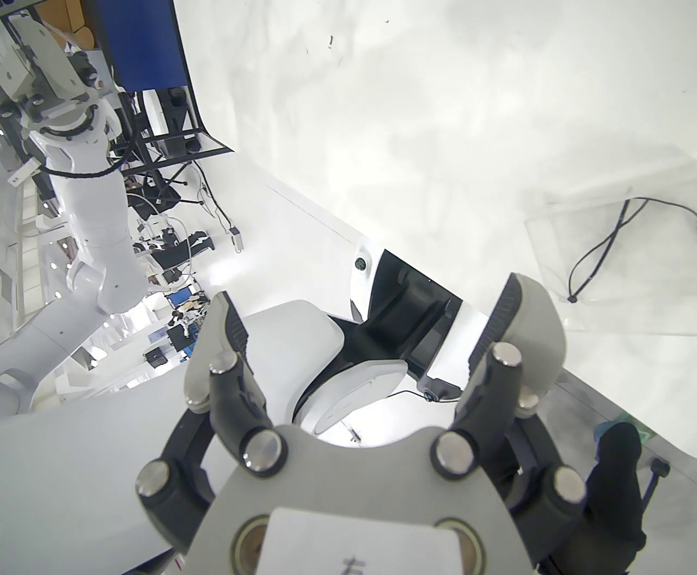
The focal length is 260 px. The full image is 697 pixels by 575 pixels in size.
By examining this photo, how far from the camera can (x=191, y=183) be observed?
279.7 cm

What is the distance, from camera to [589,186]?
0.178 metres

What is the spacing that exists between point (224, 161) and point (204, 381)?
246.7 centimetres

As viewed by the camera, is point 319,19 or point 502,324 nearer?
point 502,324

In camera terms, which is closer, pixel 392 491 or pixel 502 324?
pixel 392 491

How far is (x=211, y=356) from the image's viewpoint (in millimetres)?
87

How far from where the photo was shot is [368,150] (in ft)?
0.971

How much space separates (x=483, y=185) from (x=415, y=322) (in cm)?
66.0

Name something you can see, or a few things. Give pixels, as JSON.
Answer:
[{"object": "clear tray", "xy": [642, 304]}]

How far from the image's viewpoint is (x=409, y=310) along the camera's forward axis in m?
0.868

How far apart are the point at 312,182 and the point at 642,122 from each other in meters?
0.349

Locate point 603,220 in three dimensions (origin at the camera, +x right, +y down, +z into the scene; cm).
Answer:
(16.9, -3.8, 18.1)

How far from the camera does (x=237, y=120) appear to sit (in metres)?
0.458

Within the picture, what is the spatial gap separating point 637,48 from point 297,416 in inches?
20.31

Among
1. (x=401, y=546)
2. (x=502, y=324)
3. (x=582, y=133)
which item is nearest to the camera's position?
(x=401, y=546)

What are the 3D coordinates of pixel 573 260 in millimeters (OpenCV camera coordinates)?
(166, -11, 206)

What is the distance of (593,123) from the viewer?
16.1 cm

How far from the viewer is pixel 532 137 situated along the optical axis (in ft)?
0.617
